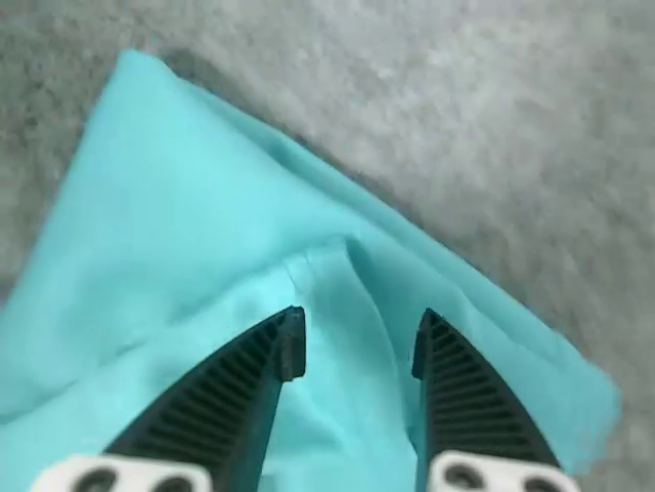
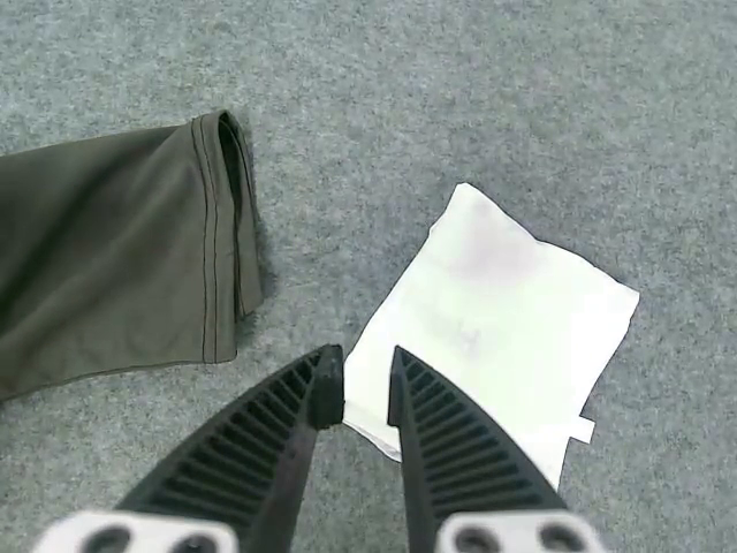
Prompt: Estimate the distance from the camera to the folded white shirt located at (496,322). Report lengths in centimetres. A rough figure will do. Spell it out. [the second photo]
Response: thirty-four centimetres

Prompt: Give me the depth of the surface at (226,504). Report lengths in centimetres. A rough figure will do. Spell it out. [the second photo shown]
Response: eight centimetres

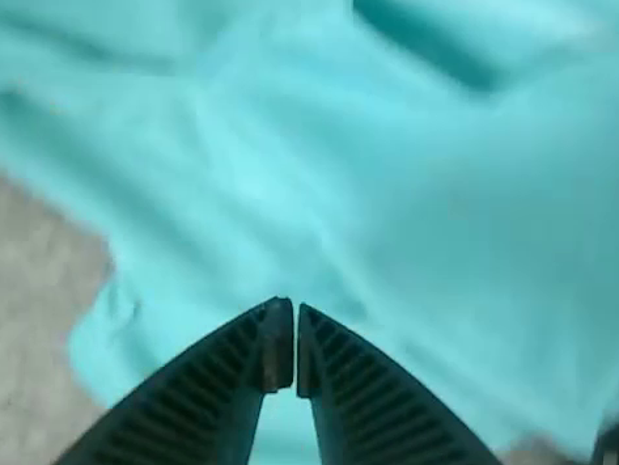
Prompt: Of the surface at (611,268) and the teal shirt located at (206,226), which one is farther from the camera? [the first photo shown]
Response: the surface at (611,268)

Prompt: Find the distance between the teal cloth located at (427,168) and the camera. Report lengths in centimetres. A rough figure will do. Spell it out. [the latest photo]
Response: sixteen centimetres

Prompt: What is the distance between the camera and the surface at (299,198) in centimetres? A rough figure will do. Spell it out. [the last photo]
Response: seventeen centimetres

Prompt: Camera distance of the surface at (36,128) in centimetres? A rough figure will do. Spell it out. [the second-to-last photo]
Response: thirty-three centimetres

